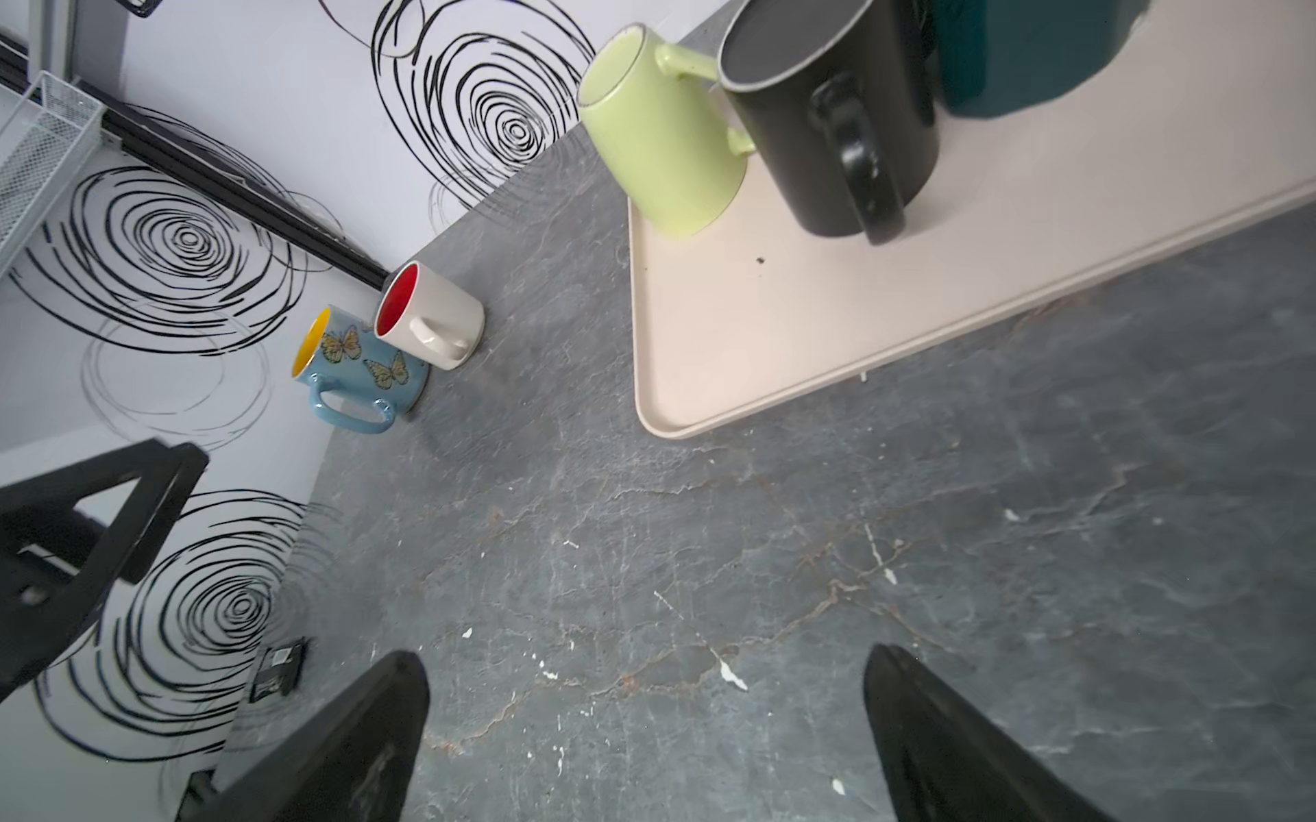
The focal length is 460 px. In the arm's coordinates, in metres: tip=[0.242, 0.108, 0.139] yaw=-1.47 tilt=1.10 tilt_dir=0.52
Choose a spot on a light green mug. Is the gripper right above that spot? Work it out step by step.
Light green mug: at (669, 146)
Where the gripper would land: (850, 672)
Offset right in the picture: about -0.036 m
Offset up in the picture: about 0.271 m
Picture right, in the arm's axes = (cos(yaw), sin(yaw)) = (cos(-1.47), sin(-1.47)) = (0.101, -0.995)
Picture up, in the arm's axes = (-sin(yaw), cos(yaw)) = (0.995, 0.101)
Move = offset right * picture right + offset up * picture up = -0.036 * (0.101, -0.995) + 0.271 * (0.995, 0.101) = (0.266, 0.063) m
Target = tip + move = (0.242, 0.108) + (0.266, 0.063) = (0.508, 0.171) m
Length of the move = sqrt(0.266^2 + 0.063^2) = 0.273 m
Lined up (within 0.02 m)? 0.273 >= 0.02, so no
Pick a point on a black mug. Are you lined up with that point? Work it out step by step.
Black mug: at (820, 64)
Where the gripper would land: (850, 672)
Offset right in the picture: about 0.058 m (measured in the arm's xy plane; from this camera angle, the point appears left of the landing spot)
Offset up in the picture: about 0.198 m
Picture right, in the arm's axes = (cos(yaw), sin(yaw)) = (cos(-1.47), sin(-1.47)) = (0.101, -0.995)
Picture up, in the arm's axes = (-sin(yaw), cos(yaw)) = (0.995, 0.101)
Move = offset right * picture right + offset up * picture up = 0.058 * (0.101, -0.995) + 0.198 * (0.995, 0.101) = (0.203, -0.038) m
Target = tip + move = (0.242, 0.108) + (0.203, -0.038) = (0.445, 0.070) m
Length of the move = sqrt(0.203^2 + (-0.038)^2) = 0.207 m
Lined up (within 0.02 m)? 0.207 >= 0.02, so no
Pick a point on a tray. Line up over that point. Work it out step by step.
Tray: at (1071, 190)
Where the gripper would land: (850, 672)
Offset right in the picture: about 0.127 m
Offset up in the picture: about 0.170 m
Picture right, in the arm's axes = (cos(yaw), sin(yaw)) = (cos(-1.47), sin(-1.47)) = (0.101, -0.995)
Picture up, in the arm's axes = (-sin(yaw), cos(yaw)) = (0.995, 0.101)
Move = offset right * picture right + offset up * picture up = 0.127 * (0.101, -0.995) + 0.170 * (0.995, 0.101) = (0.182, -0.109) m
Target = tip + move = (0.242, 0.108) + (0.182, -0.109) = (0.424, -0.001) m
Length of the move = sqrt(0.182^2 + (-0.109)^2) = 0.212 m
Already lined up (within 0.02 m)? 0.212 >= 0.02, so no
